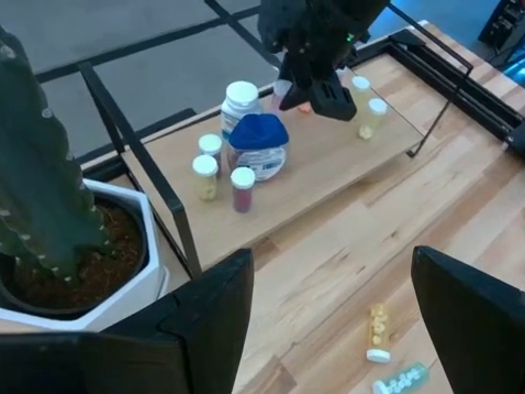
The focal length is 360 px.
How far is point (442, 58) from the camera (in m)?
0.751
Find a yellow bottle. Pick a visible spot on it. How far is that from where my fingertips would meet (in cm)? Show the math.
Where the fingertips would meet: pixel (333, 264), depth ≈ 11.0 cm
Yellow bottle: pixel (378, 326), depth ≈ 43.1 cm
Ahead = object depth - fingertip depth = 43.1 - 11.0 = 32.1 cm
Right of the fingertips ≈ 8.5 cm
Down from the fingertips ≈ 13.2 cm
Total distance = √(ahead² + right² + down²) = √(32.1² + 8.5² + 13.2²) = 35.7 cm
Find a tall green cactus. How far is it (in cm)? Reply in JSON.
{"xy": [14, 186], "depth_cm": 17.5}
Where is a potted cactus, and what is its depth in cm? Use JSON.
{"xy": [70, 271], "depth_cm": 27.1}
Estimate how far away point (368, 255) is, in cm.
49.0
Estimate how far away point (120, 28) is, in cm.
197.6
